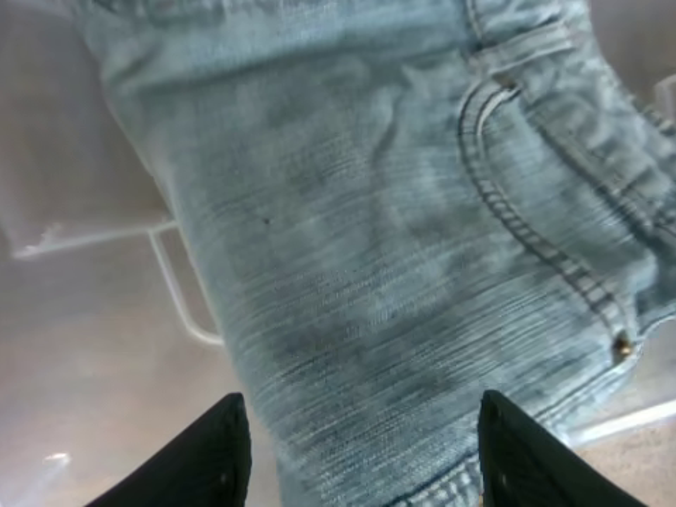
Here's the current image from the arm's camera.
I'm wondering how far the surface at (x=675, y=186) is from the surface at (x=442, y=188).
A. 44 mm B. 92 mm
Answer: B. 92 mm
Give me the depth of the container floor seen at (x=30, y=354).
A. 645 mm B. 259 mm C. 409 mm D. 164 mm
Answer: B. 259 mm
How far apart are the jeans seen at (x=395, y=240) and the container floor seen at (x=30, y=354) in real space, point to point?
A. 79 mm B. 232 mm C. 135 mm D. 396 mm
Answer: B. 232 mm
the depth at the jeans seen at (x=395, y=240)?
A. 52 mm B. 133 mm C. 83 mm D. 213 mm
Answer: B. 133 mm
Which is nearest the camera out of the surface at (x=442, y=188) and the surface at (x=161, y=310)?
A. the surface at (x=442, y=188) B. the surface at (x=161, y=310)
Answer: A. the surface at (x=442, y=188)
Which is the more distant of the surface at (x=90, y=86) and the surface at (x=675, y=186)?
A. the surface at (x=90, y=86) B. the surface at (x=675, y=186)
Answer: A. the surface at (x=90, y=86)
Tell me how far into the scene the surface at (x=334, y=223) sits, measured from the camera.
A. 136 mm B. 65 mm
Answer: A. 136 mm
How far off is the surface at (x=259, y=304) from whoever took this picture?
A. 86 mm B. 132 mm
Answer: B. 132 mm
